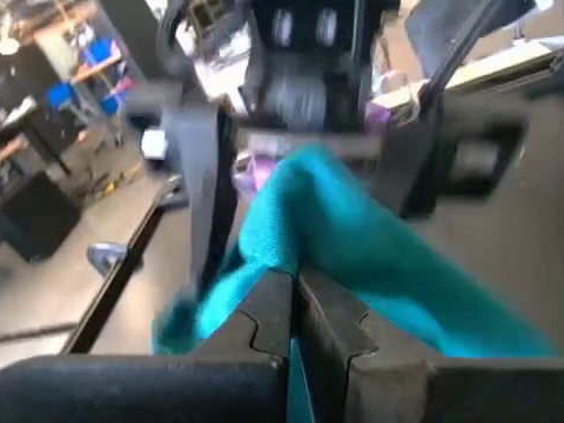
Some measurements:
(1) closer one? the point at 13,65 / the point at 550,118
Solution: The point at 550,118.
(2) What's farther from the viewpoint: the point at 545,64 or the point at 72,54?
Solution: The point at 72,54.
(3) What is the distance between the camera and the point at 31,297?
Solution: 3.04m.
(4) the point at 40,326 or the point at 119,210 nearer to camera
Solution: The point at 40,326.
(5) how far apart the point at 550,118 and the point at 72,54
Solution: 5.46m.
